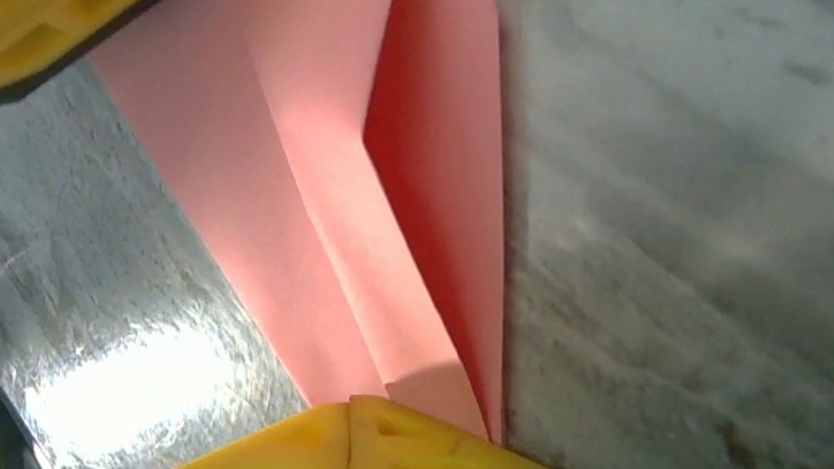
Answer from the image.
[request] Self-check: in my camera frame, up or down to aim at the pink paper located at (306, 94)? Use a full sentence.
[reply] In the gripper's camera frame, the direction toward the pink paper is up.
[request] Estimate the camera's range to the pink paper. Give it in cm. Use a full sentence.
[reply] From the lens, the pink paper is about 8.7 cm away.
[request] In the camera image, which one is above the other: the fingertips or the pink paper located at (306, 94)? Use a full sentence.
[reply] In the camera image, the pink paper located at (306, 94) is above the fingertips.
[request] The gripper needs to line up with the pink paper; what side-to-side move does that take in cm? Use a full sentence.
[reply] Measured sideways from the fingers, the position of the pink paper is 0.6 cm left.
